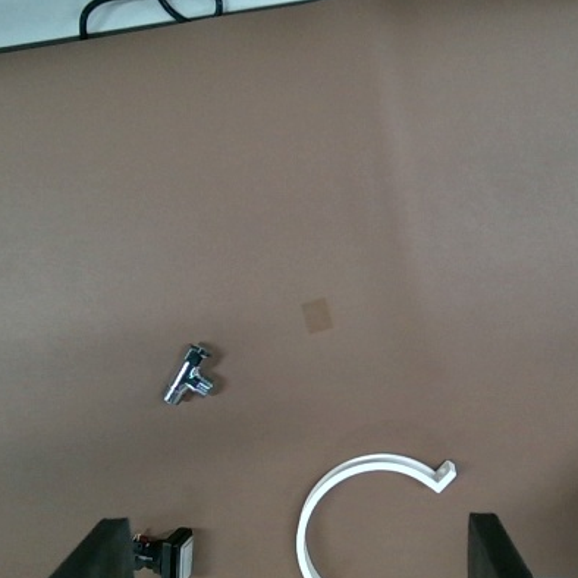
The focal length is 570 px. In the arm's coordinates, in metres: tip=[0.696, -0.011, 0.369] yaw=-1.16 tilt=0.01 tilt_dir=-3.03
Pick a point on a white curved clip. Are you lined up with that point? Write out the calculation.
White curved clip: at (437, 480)
Where the gripper would land: (330, 338)
Offset right in the picture ≈ 0.098 m
Offset up in the picture ≈ -0.133 m
Picture right, in the arm's axes = (cos(yaw), sin(yaw)) = (cos(-1.16), sin(-1.16)) = (0.399, -0.917)
Picture up, in the arm's axes = (-sin(yaw), cos(yaw)) = (0.917, 0.399)
Move = offset right * picture right + offset up * picture up = 0.098 * (0.399, -0.917) + (-0.133) * (0.917, 0.399) = (-0.083, -0.143) m
Goal = tip + move = (0.696, -0.011) + (-0.083, -0.143) = (0.613, -0.154) m
Distance to move = sqrt((-0.083)^2 + (-0.143)^2) = 0.165 m
Lined up (within 0.02 m)? 0.165 >= 0.02, so no
